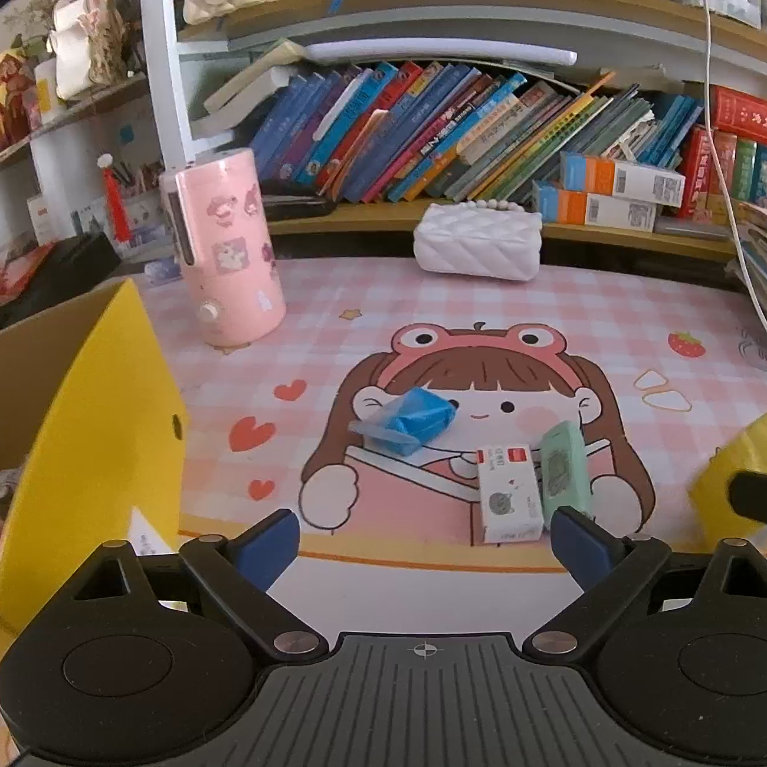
Would pushing the pink cylinder at x=225, y=254 toward the green pack send it rightward in this image? -> yes
If the aim is to nudge the blue packet at x=408, y=419 so it ends up nearer the green pack, should the gripper contact the blue packet at x=408, y=419 on its left or right side from the camera's perspective? -> left
Sweeping the pink cylinder at x=225, y=254 away from the white quilted pouch means moving it which way in the image, left or right? -> left
If the robot collected items in top-down order as shown in the photo, which of the white quilted pouch or the blue packet at x=408, y=419 would be collected later? -> the blue packet
